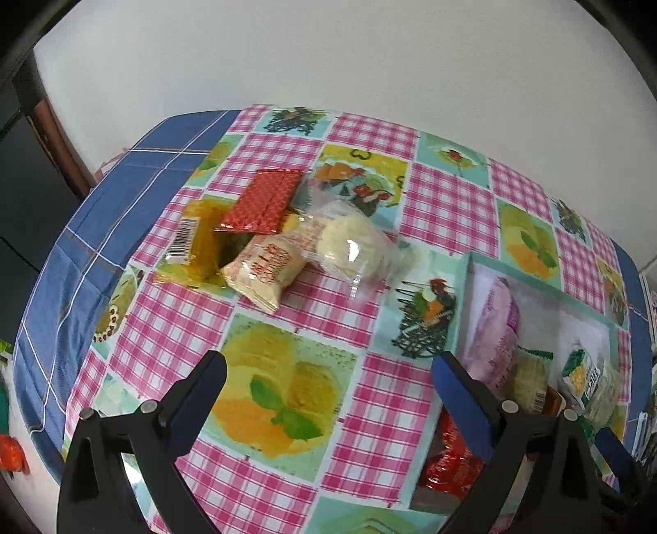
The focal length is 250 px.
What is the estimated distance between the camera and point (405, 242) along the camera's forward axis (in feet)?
0.812

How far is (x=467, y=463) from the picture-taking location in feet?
0.385

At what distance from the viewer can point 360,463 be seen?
0.521 feet

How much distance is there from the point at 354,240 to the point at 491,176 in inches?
10.50

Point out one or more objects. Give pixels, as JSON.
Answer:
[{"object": "blue checked cloth", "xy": [102, 230]}]

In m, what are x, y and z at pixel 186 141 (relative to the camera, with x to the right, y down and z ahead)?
(-0.261, -0.262, 0.360)

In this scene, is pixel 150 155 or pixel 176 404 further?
pixel 150 155

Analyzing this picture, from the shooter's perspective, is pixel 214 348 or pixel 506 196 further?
pixel 506 196

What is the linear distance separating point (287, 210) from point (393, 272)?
0.120 metres

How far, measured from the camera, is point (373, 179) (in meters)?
0.281

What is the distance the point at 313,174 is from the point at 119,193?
1.137 ft

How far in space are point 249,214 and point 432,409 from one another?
0.749 ft

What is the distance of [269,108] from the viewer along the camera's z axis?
342 millimetres

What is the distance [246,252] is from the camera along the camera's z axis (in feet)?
0.688

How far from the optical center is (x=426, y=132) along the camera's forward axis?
1.054 feet

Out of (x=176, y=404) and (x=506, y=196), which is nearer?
(x=176, y=404)

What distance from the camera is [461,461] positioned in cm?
12.1

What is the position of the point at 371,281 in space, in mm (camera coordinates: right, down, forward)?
(37, -1, 210)
